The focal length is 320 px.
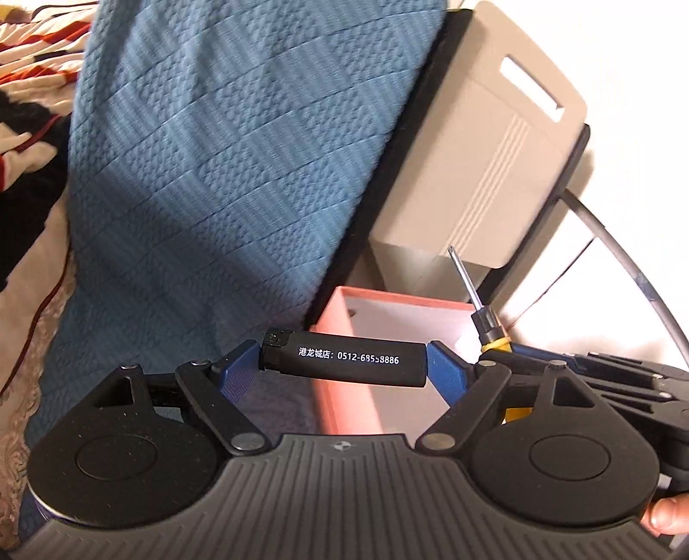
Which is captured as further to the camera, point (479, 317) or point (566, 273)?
point (566, 273)

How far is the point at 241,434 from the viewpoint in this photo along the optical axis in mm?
63

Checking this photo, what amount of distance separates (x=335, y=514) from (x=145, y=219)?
0.383 metres

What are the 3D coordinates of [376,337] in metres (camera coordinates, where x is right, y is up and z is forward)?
(0.049, -0.104, 0.504)

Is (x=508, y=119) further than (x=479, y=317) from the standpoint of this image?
Yes

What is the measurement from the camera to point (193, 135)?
0.929 feet

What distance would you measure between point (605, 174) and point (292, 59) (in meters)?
0.614

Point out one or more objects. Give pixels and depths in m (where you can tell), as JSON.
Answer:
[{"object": "dark cable", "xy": [620, 258]}, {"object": "blue quilted bed cover", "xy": [215, 172], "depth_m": 0.315}, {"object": "pink box", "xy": [339, 314], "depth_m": 0.389}, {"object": "black lighter", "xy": [344, 357], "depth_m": 0.143}]

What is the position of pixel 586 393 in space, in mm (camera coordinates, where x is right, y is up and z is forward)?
(70, -36, 69)

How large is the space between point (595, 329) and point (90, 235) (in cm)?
80.7

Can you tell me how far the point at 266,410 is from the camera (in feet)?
1.185

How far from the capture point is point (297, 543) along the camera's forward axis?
0.116 feet

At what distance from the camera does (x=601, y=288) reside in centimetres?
45.5

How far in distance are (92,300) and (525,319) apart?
781 millimetres

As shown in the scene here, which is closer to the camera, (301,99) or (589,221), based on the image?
(301,99)

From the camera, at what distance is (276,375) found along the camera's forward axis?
0.404m

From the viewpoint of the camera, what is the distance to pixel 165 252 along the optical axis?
1.185ft

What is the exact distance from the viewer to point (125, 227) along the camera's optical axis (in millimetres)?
322
